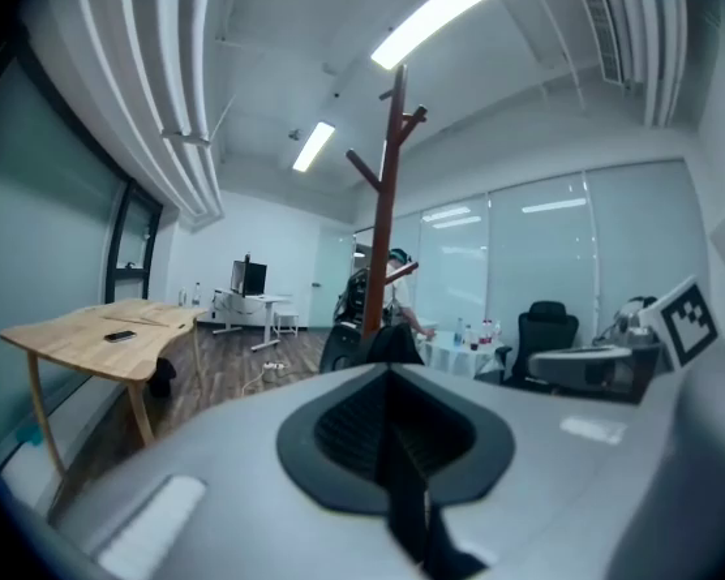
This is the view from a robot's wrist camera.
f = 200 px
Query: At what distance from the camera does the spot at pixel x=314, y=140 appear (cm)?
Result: I'd say 210.6 centimetres.
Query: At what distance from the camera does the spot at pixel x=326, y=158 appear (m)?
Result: That's 3.369 metres.
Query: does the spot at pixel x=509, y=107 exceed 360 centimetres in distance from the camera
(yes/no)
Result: No.
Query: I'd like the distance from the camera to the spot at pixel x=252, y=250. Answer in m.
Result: 3.587 metres from the camera.
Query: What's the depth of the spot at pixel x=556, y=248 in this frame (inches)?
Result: Close to 54.5 inches.
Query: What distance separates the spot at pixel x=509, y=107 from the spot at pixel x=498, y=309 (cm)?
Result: Roughly 278.1 centimetres.
